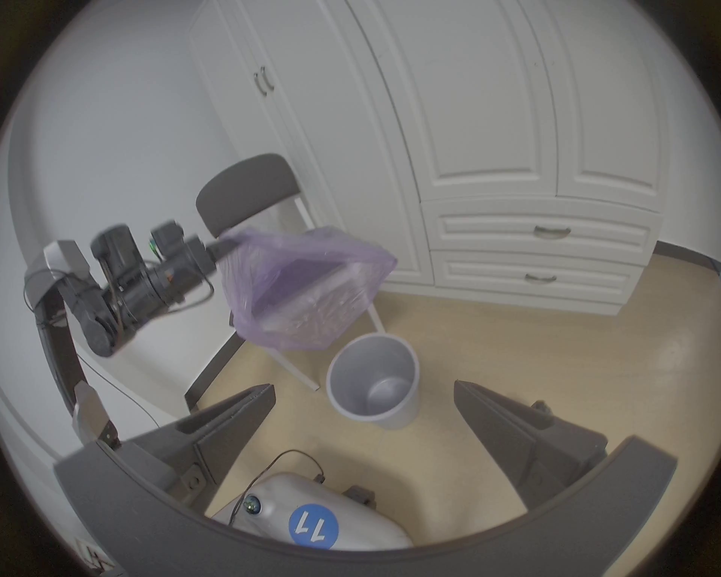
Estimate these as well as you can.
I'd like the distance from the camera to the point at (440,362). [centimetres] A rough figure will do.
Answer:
62 cm
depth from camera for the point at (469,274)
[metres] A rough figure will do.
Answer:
0.67 m
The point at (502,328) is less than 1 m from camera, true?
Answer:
Yes
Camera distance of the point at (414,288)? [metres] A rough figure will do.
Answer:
0.88 m
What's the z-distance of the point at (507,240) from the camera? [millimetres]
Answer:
501 mm
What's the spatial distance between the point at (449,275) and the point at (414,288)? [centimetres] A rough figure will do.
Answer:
20 cm
